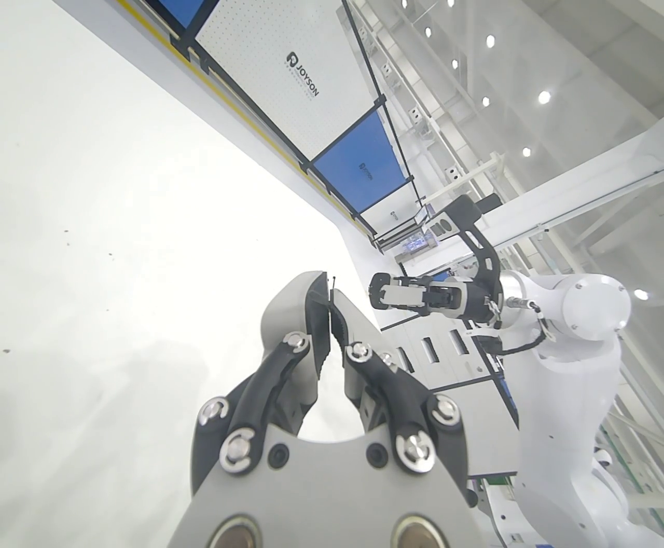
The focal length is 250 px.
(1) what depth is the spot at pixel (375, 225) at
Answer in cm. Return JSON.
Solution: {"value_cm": 390.0}
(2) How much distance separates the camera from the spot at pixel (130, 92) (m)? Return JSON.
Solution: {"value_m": 0.281}
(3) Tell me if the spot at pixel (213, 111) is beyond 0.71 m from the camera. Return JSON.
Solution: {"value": true}
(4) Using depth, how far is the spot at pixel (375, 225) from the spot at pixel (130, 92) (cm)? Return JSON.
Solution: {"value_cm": 385.2}
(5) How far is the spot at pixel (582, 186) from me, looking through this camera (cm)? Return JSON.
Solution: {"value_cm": 233.9}
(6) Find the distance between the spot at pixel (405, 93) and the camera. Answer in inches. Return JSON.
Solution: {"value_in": 170.1}
